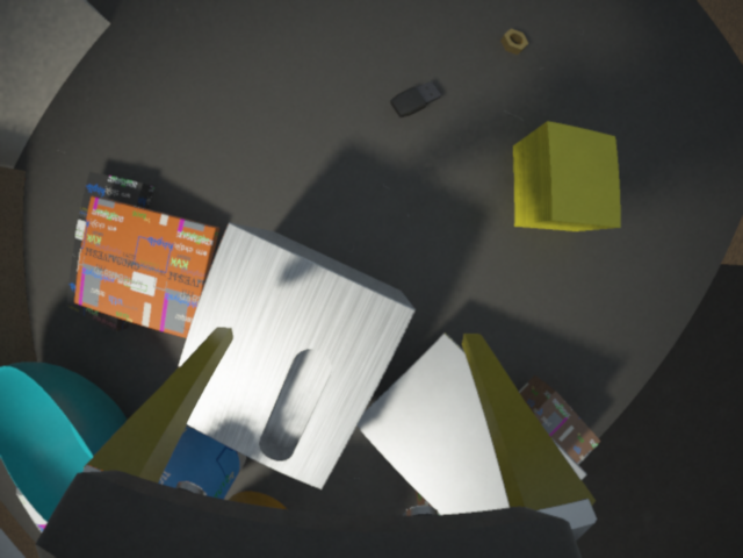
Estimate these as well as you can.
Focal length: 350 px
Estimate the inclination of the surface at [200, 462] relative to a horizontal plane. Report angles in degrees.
90
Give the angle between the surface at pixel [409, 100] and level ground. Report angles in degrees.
1
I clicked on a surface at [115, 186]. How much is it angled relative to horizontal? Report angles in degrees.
0
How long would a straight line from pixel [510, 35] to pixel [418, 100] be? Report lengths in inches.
3.6
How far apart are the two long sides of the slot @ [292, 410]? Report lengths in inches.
0.7
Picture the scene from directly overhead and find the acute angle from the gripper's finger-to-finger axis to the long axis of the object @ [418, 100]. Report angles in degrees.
32
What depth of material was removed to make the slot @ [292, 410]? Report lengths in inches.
0.5
